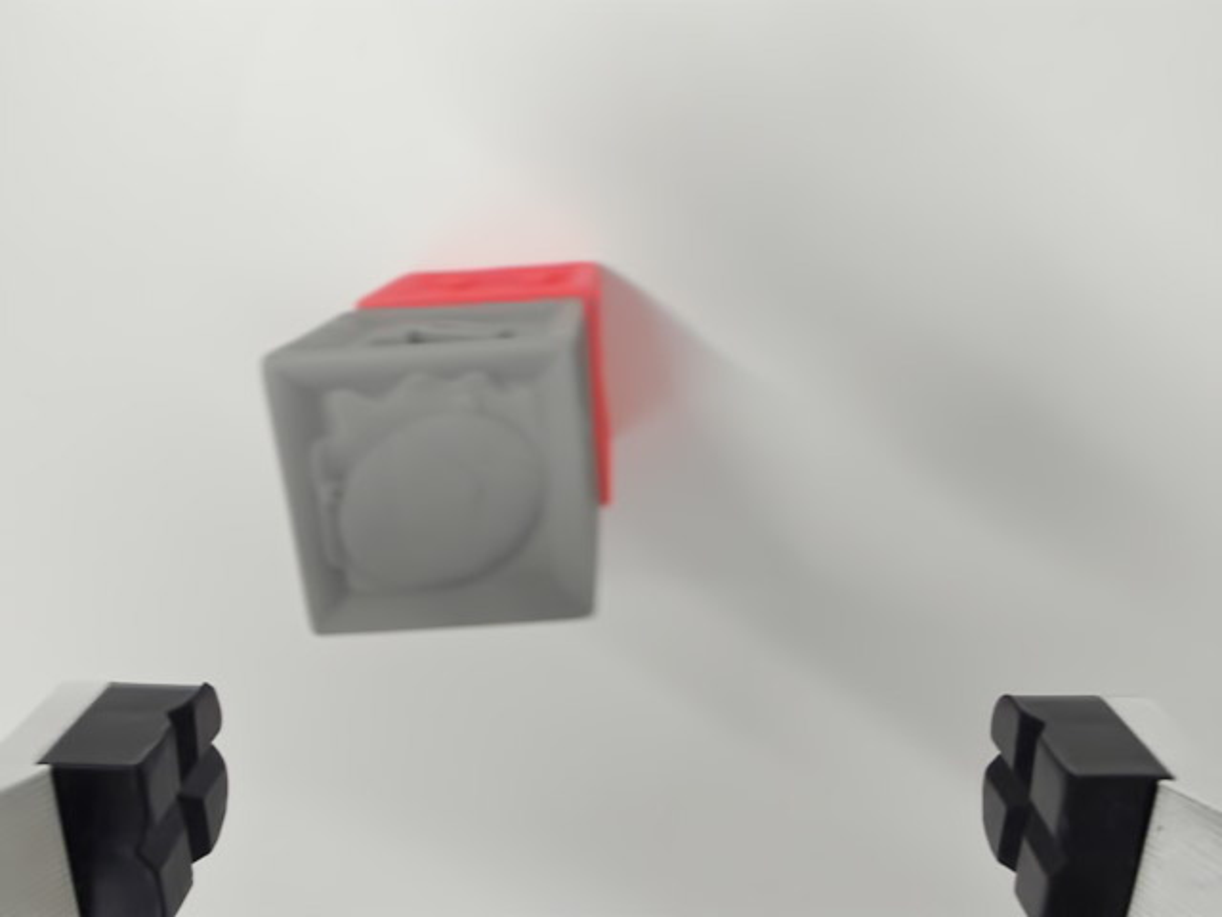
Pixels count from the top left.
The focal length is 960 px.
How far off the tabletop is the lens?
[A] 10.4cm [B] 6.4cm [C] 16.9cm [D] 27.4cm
D
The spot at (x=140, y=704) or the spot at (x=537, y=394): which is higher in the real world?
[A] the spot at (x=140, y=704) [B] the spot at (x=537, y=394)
A
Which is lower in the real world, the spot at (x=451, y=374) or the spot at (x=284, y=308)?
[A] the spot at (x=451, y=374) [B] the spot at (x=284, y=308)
B
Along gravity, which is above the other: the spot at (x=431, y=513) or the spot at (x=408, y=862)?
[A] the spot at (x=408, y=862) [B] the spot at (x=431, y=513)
B
